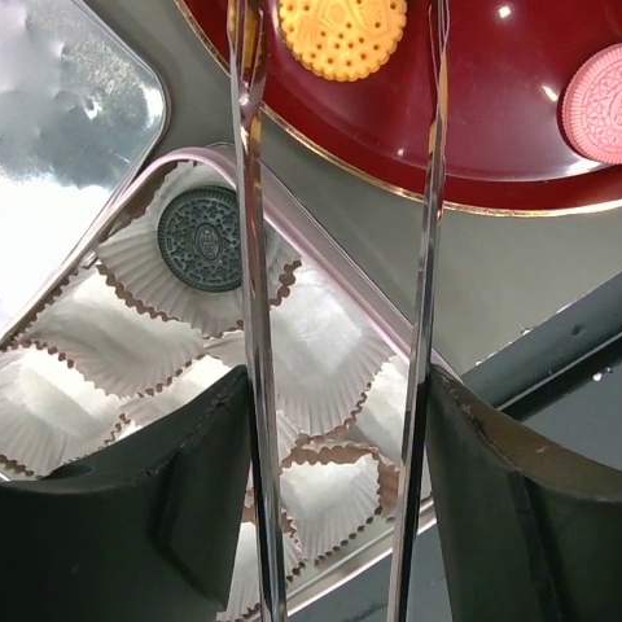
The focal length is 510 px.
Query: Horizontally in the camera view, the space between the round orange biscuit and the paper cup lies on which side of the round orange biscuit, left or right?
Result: Left
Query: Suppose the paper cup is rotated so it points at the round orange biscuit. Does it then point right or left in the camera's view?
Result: Right
